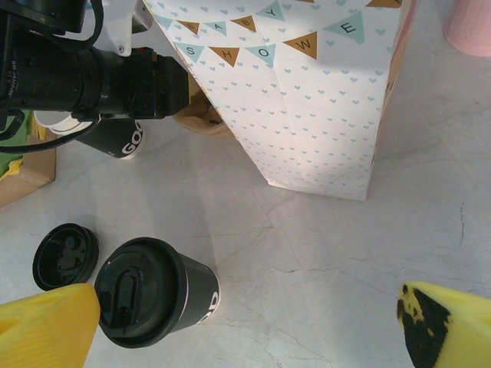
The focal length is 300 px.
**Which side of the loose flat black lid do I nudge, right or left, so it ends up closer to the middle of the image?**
left

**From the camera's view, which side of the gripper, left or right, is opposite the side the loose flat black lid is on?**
right

